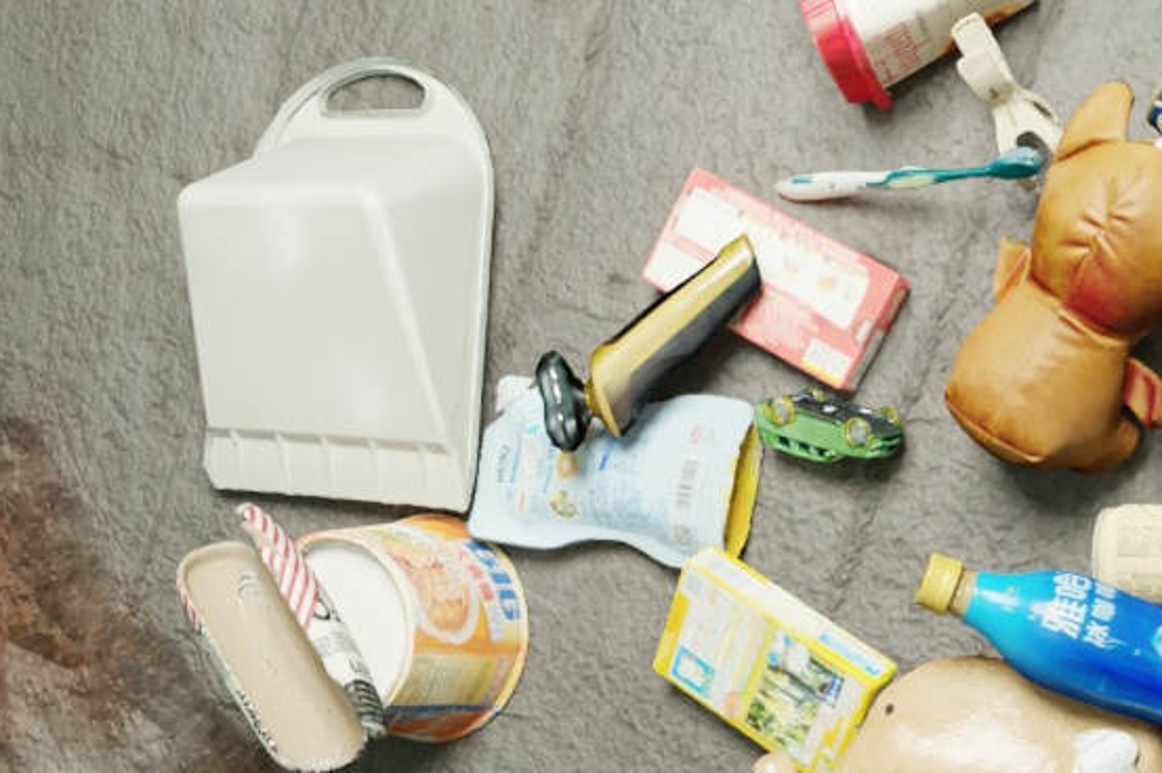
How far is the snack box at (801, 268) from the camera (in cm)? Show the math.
Endpoints: (664, 224), (884, 340)
Actual size ≈ 14.8 cm
Size in pixels = √((884 − 664)² + (340 − 224)²) = 249 px
Focal length ≈ 1930 px
Distance from the camera = focal length × actual size / size in pixels = 1930 × 14.8 / 249 = 114.7 cm
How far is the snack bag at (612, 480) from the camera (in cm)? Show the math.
Endpoints: (480, 452), (756, 490)
Actual size ≈ 17.3 cm
Size in pixels = √((756 − 480)² + (490 − 452)²) = 279 px
Distance from the camera = focal length × actual size / size in pixels = 1930 × 17.3 / 279 = 119.7 cm
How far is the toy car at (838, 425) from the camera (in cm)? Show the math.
Endpoints: (756, 410), (903, 447)
Actual size ≈ 8.9 cm
Size in pixels = √((903 − 756)² + (447 − 410)²) = 152 px
Distance from the camera = focal length × actual size / size in pixels = 1930 × 8.9 / 152 = 113.0 cm
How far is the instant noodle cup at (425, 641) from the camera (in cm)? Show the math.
Endpoints: (365, 525), (466, 736)
Actual size ≈ 14.8 cm
Size in pixels = √((466 − 365)² + (736 − 525)²) = 234 px
Distance from the camera = focal length × actual size / size in pixels = 1930 × 14.8 / 234 = 122.1 cm
